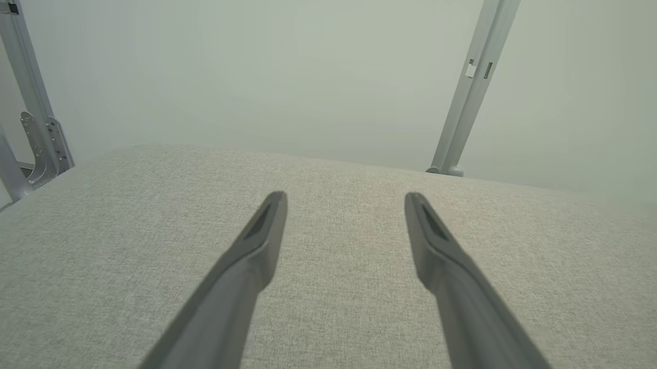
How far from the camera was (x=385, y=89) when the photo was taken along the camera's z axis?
2.023 ft

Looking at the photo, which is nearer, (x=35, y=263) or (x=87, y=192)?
(x=35, y=263)

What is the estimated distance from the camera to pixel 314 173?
1.195ft

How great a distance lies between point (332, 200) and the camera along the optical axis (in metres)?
0.318

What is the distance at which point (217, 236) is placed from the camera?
25.7 cm

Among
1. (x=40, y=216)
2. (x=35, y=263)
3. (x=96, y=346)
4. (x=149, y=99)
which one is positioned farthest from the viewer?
(x=149, y=99)

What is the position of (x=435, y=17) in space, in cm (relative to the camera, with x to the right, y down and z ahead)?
(19.5, -30.6, 53.1)

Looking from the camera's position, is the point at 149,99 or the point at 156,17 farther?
the point at 149,99

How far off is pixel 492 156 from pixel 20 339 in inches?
31.08

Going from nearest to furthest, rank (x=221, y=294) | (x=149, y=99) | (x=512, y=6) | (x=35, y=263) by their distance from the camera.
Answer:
(x=221, y=294)
(x=35, y=263)
(x=512, y=6)
(x=149, y=99)

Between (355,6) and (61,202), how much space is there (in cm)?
51.2

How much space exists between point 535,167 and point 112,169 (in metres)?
0.826

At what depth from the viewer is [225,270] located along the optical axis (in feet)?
0.250

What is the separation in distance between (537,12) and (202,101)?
0.677 meters

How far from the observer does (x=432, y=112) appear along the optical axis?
25.49 inches

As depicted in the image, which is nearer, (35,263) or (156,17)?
(35,263)

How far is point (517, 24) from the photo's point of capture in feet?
1.734

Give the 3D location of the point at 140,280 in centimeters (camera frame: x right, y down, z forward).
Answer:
(-13.5, 7.0, 21.3)

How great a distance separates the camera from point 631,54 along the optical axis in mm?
535

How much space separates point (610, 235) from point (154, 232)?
19.21 inches

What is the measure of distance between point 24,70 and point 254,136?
20.15 inches

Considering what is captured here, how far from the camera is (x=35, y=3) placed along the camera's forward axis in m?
0.535

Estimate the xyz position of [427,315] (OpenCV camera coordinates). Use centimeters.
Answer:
(7.2, 9.6, 21.1)
